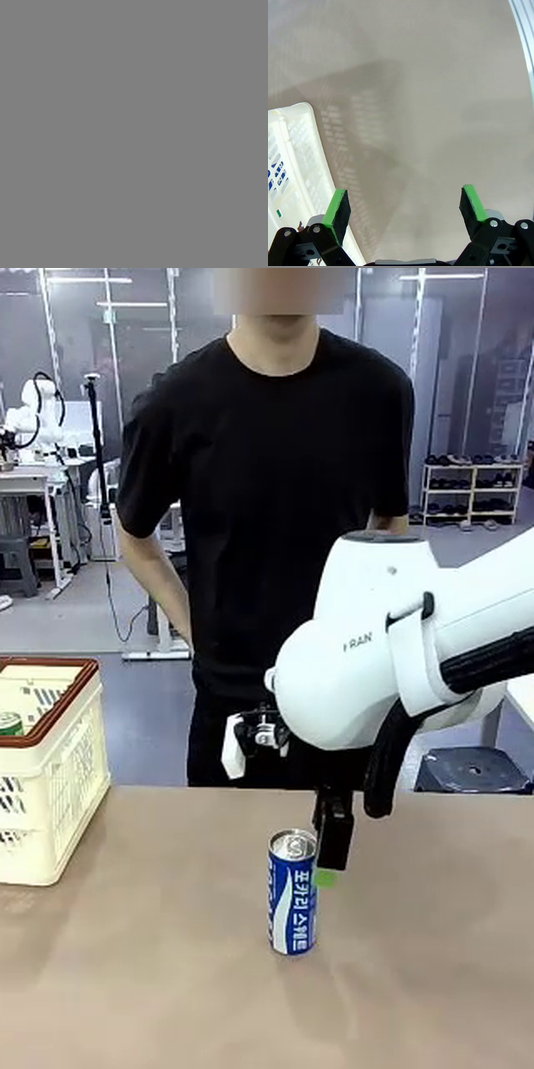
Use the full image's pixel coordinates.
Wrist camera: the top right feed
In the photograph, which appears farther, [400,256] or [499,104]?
[400,256]

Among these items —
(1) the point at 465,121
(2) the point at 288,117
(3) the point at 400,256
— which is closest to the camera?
(2) the point at 288,117

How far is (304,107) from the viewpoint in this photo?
0.290 m

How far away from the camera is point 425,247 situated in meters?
0.358

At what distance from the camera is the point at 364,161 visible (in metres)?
0.323

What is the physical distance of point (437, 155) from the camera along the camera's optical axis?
1.033 feet

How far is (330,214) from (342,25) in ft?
0.927

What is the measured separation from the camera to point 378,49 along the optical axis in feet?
0.933

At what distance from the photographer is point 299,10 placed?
10.74 inches

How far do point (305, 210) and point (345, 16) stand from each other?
0.294m

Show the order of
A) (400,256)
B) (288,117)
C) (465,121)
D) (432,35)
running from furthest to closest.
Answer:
1. (400,256)
2. (465,121)
3. (432,35)
4. (288,117)

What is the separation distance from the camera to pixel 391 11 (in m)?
0.270

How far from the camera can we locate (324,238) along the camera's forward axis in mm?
84

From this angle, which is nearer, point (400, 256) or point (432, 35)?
point (432, 35)

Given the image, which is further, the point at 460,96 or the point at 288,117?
the point at 460,96

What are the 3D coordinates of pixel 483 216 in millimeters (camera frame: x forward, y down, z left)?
(95, 45, -44)

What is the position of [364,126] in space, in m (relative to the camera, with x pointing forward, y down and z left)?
(0.311, -0.010, 0.057)

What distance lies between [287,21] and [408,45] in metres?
0.224

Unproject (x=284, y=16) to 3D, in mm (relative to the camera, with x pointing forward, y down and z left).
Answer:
(275, -209, 210)

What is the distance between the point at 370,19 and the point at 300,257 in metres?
0.308

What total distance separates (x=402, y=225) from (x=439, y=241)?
84 millimetres

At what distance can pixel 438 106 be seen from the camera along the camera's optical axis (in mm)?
298

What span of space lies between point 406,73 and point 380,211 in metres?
0.240
